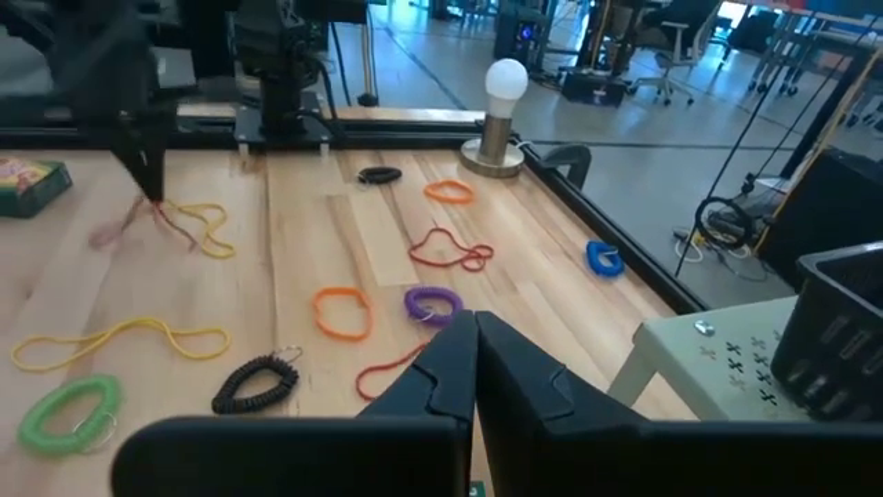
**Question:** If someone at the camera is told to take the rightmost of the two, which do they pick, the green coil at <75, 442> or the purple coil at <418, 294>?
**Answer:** the purple coil

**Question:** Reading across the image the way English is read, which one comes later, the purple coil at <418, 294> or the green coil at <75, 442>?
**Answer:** the purple coil

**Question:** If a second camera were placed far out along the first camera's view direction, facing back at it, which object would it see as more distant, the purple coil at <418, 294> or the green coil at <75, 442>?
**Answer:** the green coil

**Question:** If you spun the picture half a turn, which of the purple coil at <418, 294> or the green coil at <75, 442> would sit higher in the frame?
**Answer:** the green coil

